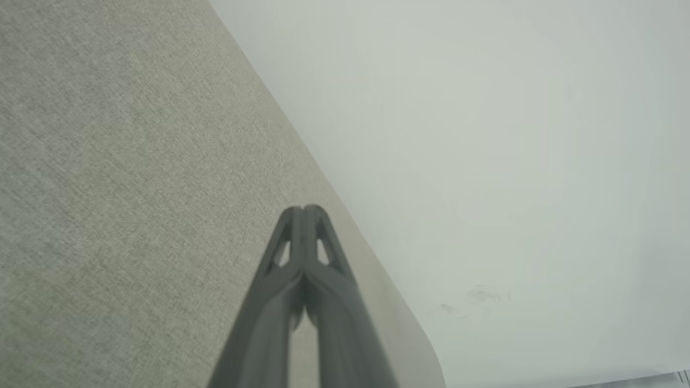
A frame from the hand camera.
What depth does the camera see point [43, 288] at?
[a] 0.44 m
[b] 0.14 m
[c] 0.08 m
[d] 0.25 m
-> b
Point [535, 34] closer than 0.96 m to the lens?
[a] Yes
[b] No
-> a
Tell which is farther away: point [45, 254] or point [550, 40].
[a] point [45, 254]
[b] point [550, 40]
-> b
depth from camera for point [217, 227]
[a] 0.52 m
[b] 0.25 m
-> b
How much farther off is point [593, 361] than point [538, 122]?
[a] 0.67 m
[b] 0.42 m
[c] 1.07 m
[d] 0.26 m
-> b
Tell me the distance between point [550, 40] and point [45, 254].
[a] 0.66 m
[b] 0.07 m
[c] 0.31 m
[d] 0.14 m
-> a
